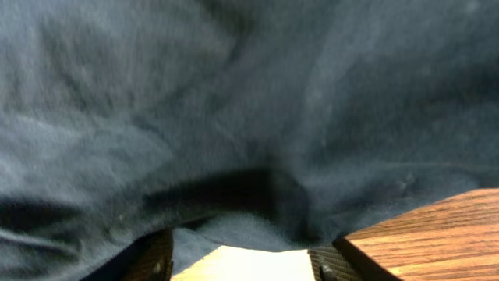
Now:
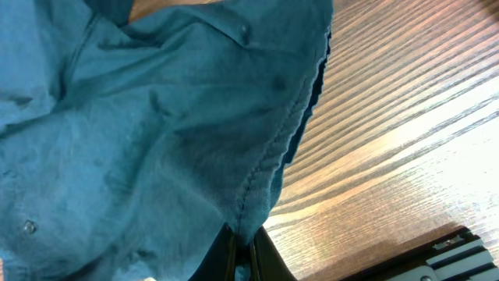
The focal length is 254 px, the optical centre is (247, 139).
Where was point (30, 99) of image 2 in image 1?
out of view
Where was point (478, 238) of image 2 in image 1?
out of view
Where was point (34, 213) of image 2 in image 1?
out of view
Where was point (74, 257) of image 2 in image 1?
out of view
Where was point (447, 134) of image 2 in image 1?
out of view
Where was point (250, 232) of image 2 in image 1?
on the gripper
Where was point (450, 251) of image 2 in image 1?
out of view
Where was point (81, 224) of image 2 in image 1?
out of view
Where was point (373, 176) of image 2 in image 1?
out of view
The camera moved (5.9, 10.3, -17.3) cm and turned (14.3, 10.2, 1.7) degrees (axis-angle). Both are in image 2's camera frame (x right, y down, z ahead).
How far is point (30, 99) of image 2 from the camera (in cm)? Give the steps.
Match in image 1: out of view, so can't triangulate
Depth ≈ 26.4 cm
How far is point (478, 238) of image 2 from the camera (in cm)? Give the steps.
Match in image 1: out of view, so can't triangulate
Depth ≈ 23.5 cm
